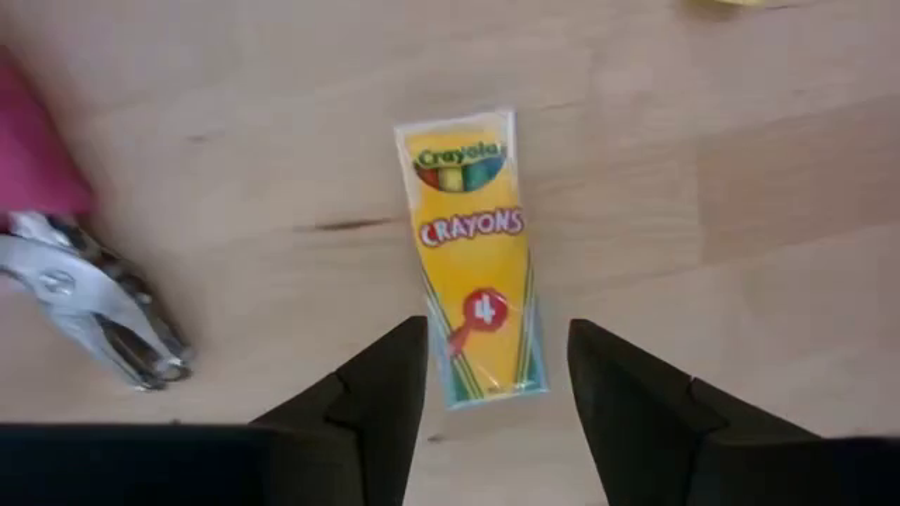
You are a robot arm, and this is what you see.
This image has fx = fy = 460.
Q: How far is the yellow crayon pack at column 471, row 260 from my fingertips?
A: about 41 mm
